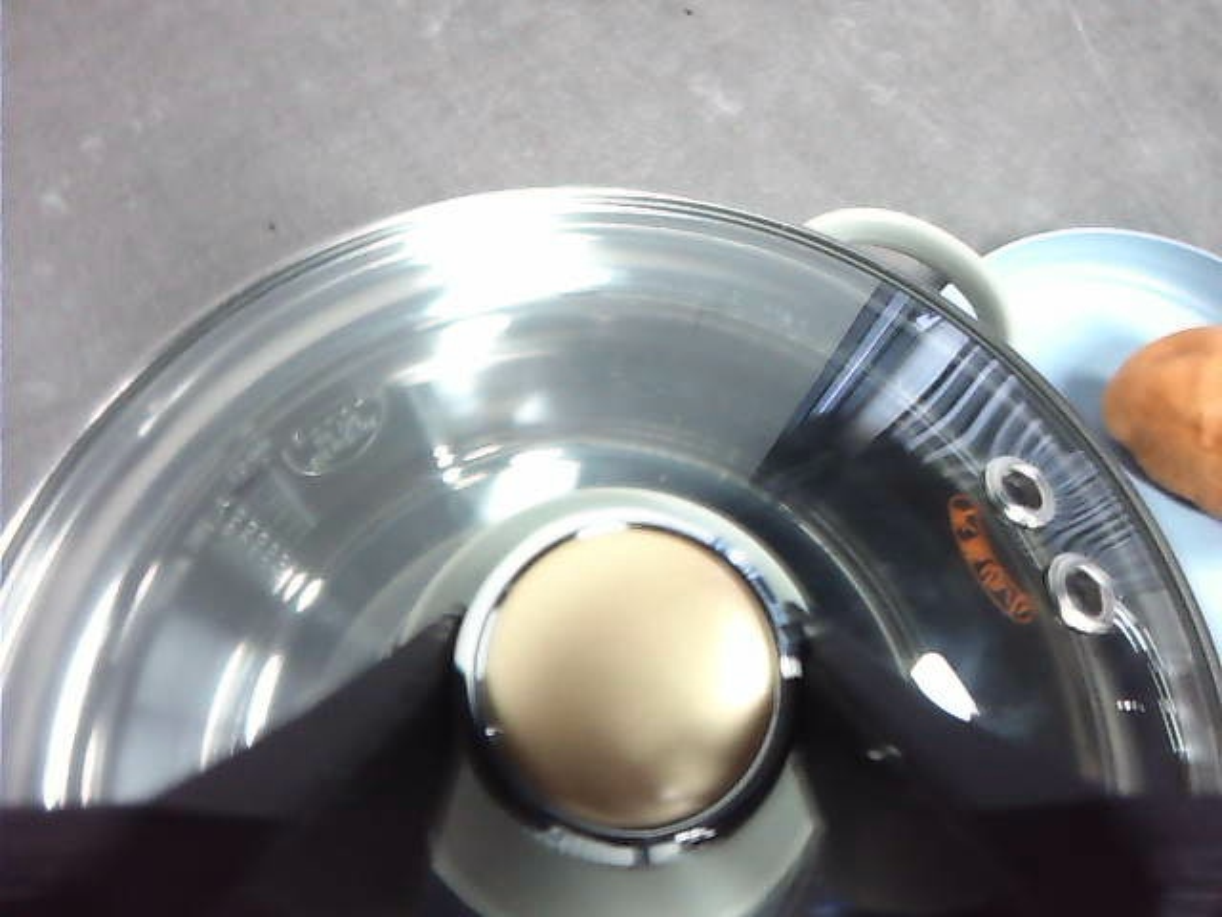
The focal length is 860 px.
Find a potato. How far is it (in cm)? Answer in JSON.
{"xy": [1165, 396], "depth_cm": 32.0}
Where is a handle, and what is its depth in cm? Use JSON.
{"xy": [892, 230], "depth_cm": 23.8}
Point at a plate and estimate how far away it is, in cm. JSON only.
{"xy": [1093, 295], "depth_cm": 37.5}
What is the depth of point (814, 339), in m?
0.20
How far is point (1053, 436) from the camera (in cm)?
18.7
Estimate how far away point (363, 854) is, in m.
0.09
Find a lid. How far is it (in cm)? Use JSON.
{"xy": [493, 367], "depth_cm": 20.0}
